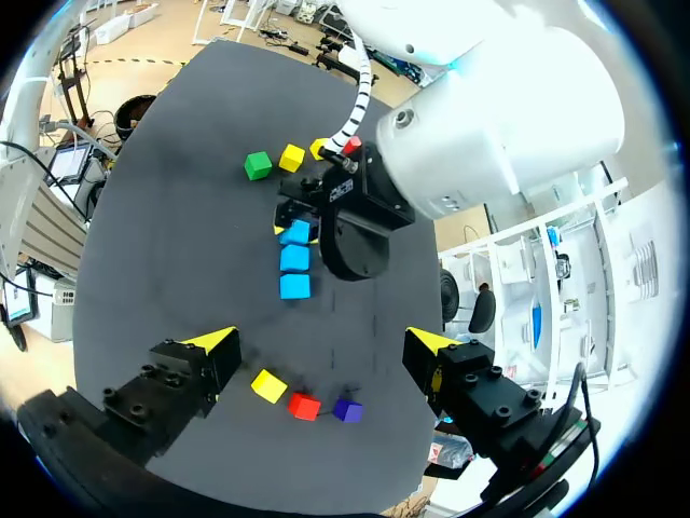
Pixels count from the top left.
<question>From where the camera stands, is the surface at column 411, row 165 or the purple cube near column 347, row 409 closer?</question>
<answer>The surface at column 411, row 165.</answer>
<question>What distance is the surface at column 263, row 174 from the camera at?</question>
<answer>~32.2 centimeters.</answer>
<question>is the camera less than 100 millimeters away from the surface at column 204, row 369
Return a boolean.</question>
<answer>True</answer>
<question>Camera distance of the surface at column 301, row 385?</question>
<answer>~28.0 centimeters.</answer>
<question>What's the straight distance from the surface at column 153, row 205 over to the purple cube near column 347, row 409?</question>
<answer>~39.7 centimeters.</answer>
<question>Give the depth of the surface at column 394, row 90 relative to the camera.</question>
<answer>~252.5 centimeters.</answer>
